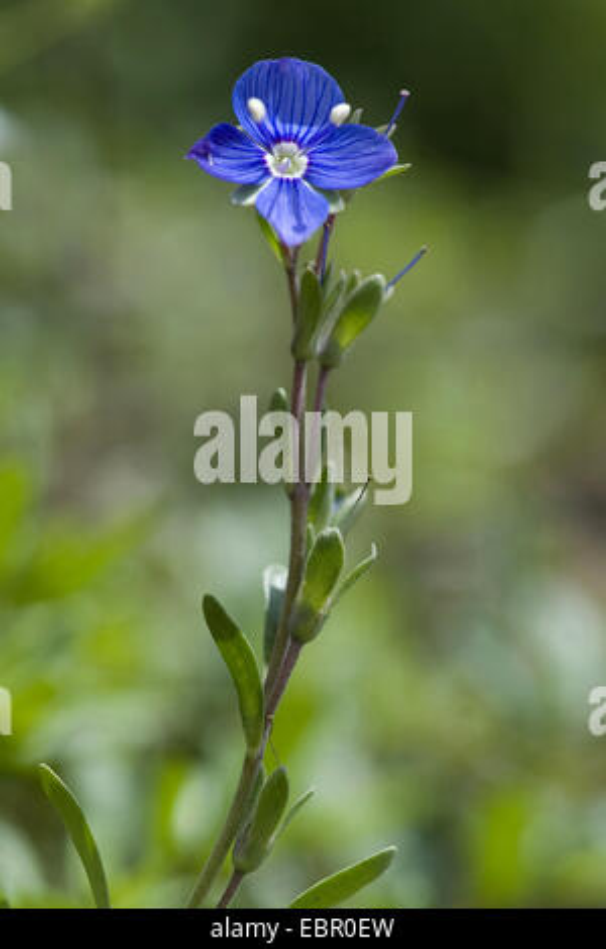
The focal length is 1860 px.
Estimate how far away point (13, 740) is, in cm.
16.4
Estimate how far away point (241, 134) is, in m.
0.116
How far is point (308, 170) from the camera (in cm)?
11.5
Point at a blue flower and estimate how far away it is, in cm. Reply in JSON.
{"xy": [293, 146], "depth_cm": 11.7}
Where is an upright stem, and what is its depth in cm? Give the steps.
Pixel: (279, 643)
Edge pixels: (225, 903), (291, 255)
Size in pixels = sqrt((291 - 225)^2 + (903 - 255)^2) = 651 px
True size ≈ 4.2 cm
Depth = focal length * true size / size in pixels = 1860 * 4.2 / 651 = 12.0 cm
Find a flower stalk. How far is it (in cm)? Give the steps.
Pixel: (328, 313)
Edge pixels: (297, 901), (310, 65)
Size in pixels = sqrt((310 - 297)^2 + (901 - 65)^2) = 836 px
True size ≈ 5.2 cm
Depth = focal length * true size / size in pixels = 1860 * 5.2 / 836 = 11.6 cm
